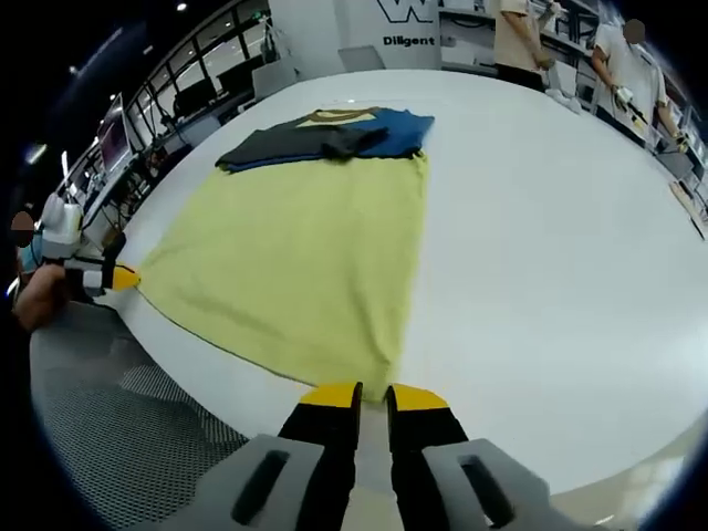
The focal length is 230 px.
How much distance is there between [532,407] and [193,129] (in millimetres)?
2701

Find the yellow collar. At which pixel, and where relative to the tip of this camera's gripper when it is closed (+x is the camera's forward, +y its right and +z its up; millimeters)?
[337, 114], offset (224, -64, 354)

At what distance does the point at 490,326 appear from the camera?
0.415 feet

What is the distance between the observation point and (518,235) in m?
0.160

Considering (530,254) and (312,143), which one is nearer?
(530,254)

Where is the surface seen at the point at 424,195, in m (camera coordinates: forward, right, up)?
(0.197, 0.052, 0.073)

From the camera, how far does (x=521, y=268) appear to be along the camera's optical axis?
0.144 meters

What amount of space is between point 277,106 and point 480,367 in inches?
31.25

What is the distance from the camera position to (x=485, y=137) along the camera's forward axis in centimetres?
25.7

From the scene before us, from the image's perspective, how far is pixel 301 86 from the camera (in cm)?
71.9

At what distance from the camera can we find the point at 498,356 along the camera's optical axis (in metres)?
0.116

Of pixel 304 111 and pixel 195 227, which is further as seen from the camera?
pixel 304 111

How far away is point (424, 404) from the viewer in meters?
0.084

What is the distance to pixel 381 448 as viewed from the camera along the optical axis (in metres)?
0.099

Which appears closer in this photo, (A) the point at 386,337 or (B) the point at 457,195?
(A) the point at 386,337

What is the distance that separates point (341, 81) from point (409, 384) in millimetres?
945

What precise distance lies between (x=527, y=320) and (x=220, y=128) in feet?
3.078

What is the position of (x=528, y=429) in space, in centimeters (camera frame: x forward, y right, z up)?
(8.7, 9.2, -8.7)
